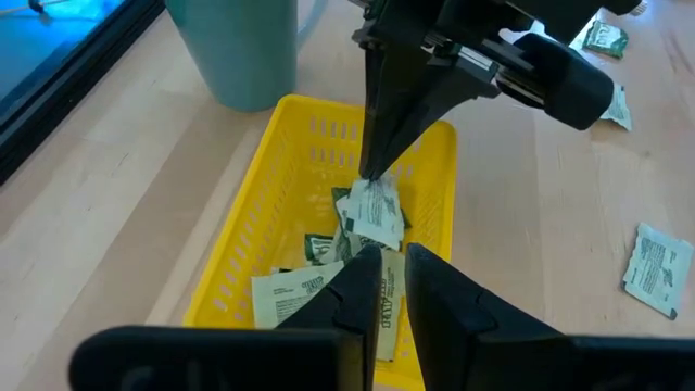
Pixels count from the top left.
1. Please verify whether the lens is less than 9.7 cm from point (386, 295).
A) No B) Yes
A
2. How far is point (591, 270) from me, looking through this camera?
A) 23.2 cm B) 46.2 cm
A
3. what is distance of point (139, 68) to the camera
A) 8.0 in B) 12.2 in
B
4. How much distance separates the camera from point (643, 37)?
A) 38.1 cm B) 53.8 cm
A
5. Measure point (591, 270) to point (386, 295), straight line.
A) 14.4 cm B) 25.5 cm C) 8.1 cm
A
